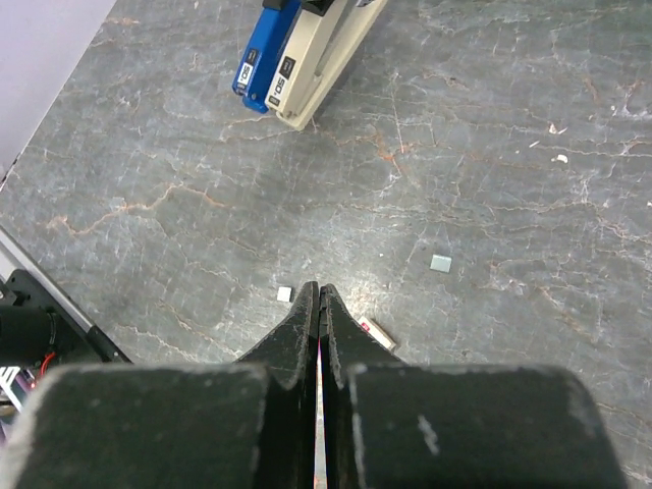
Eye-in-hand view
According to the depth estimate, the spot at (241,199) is three hundred ninety-seven millimetres from the camera.
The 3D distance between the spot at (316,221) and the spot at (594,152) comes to two hundred twenty-four millimetres.
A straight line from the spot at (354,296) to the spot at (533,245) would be one hundred forty-three millimetres long.
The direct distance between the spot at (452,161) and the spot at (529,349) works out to one hundred fifty-seven millimetres.
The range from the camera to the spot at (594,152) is two hundred ninety-four millimetres.
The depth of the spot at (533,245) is two hundred ninety-four millimetres.
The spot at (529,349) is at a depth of two hundred eighty millimetres.
